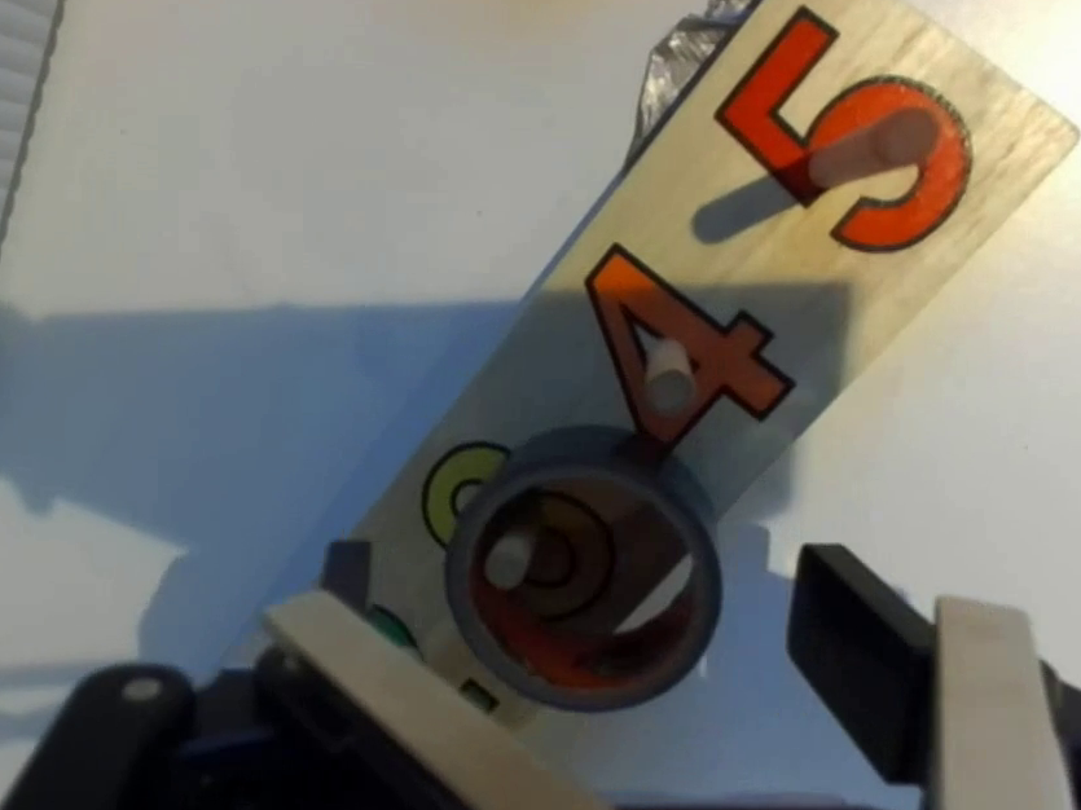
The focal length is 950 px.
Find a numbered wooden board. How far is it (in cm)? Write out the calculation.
Position in the image: (748, 265)
Edge pixels: (576, 234), (796, 438)
Size in pixels = √((796 - 576)² + (438 - 234)²) = 300 px
True size ≈ 5.4 cm
Depth = focal length × true size / size in pixels = 950 × 5.4 / 300 = 17.1 cm
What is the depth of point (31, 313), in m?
0.221
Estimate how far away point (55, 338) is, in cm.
22.1
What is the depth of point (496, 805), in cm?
8.2
